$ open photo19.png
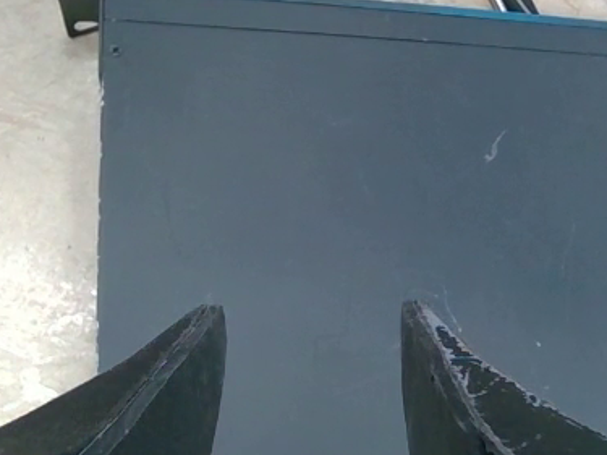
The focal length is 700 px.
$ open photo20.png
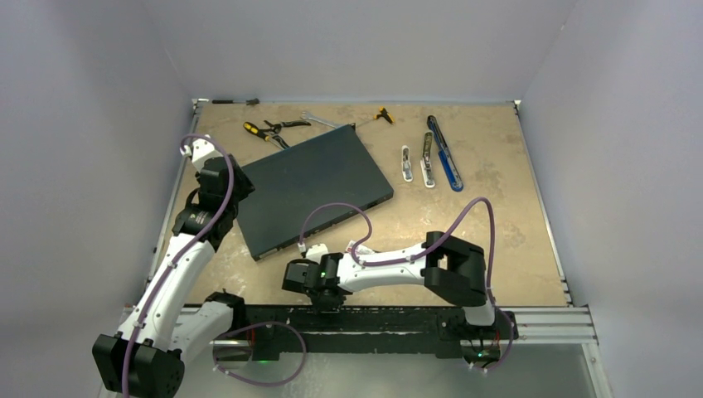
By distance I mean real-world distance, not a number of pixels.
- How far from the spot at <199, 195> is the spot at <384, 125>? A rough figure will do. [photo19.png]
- My estimate is 4 inches.
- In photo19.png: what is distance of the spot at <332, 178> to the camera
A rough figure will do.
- The camera is 13 inches from the spot at <332, 178>.
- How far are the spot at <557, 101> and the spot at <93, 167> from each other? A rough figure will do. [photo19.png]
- Looks like 9 inches.
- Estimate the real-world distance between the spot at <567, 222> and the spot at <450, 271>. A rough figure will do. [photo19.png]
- Approximately 3 inches.
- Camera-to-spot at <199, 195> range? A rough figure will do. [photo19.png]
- That's 12 inches.
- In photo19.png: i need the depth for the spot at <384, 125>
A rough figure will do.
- 13 inches, roughly.
